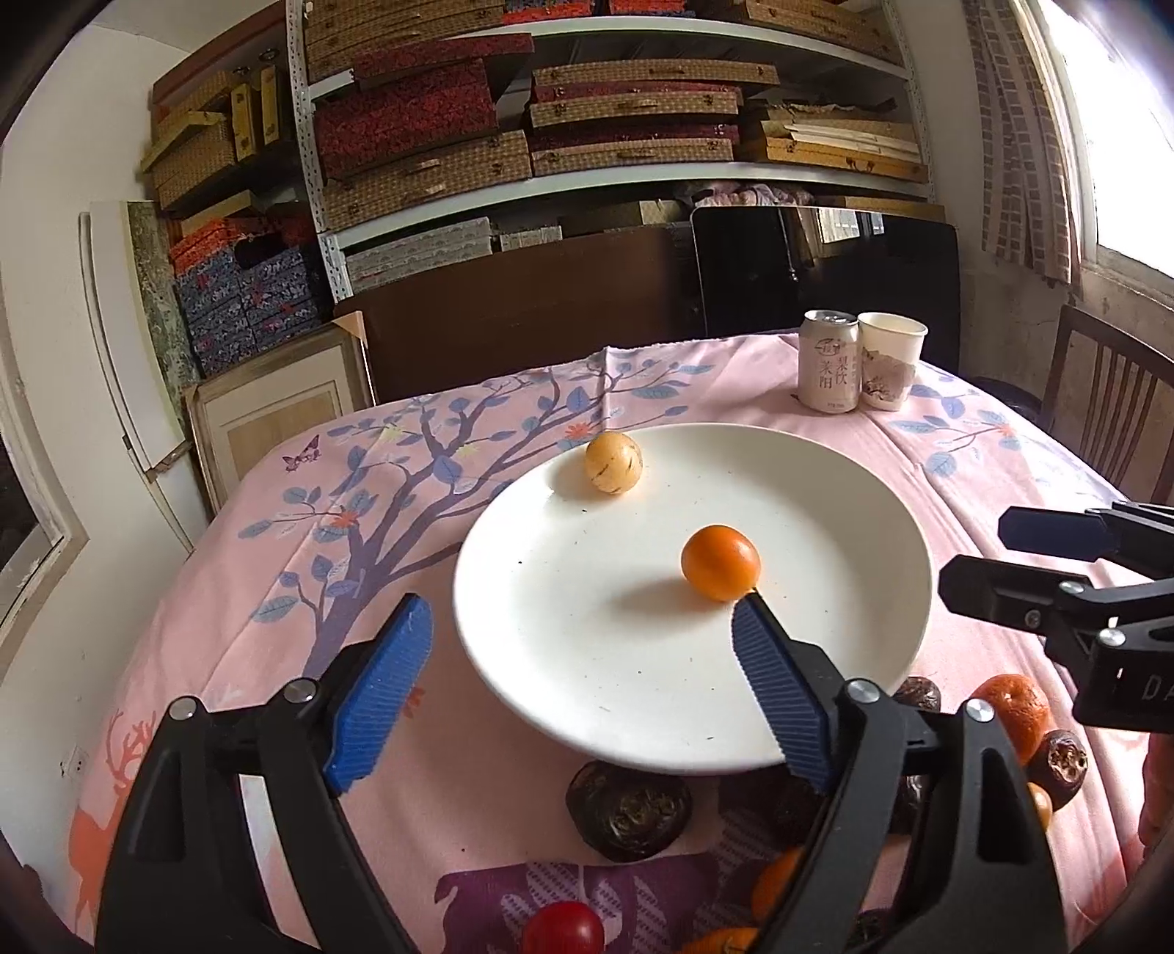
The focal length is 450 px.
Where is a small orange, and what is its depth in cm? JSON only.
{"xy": [719, 561], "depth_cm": 20.8}
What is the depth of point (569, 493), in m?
0.312
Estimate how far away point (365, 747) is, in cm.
6.9
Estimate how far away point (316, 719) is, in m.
0.064
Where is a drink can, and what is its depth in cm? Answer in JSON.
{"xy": [829, 336], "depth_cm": 34.5}
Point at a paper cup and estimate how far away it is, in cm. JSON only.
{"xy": [890, 339], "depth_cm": 32.5}
